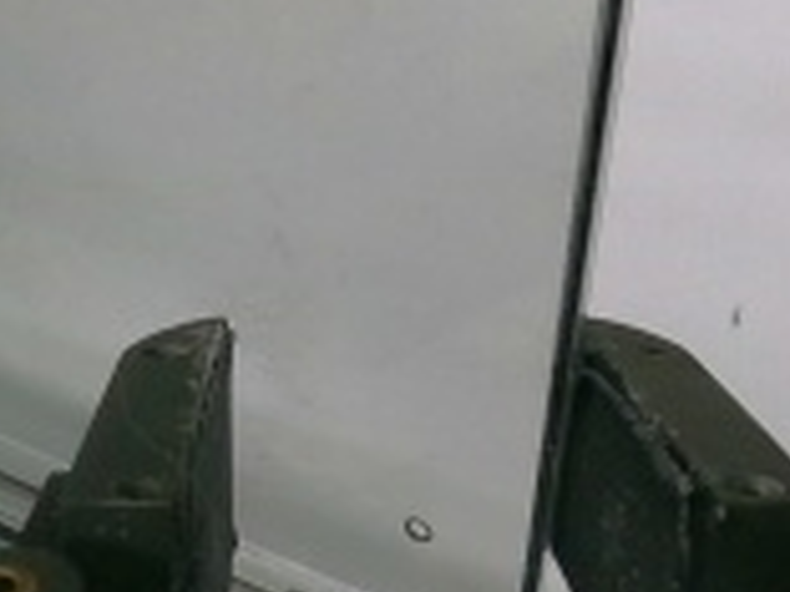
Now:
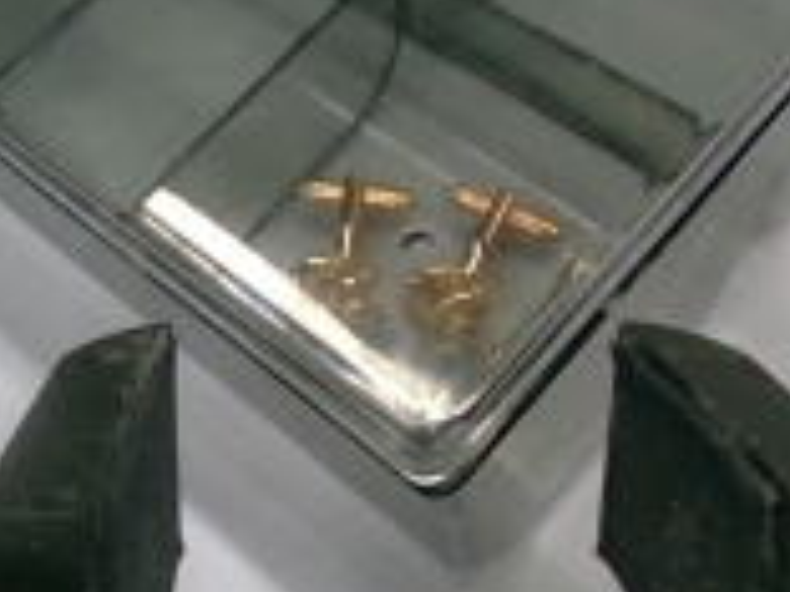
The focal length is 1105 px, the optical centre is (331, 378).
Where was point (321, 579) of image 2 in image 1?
out of view
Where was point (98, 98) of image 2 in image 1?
out of view
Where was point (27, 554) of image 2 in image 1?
on the gripper
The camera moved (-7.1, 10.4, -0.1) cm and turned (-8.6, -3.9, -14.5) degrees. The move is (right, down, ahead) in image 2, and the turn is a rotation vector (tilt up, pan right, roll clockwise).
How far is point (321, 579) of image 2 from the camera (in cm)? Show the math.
In image 1: out of view, so can't triangulate
Depth ≈ 14.6 cm
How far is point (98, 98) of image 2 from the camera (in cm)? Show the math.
In image 1: out of view, so can't triangulate
Depth ≈ 18.5 cm
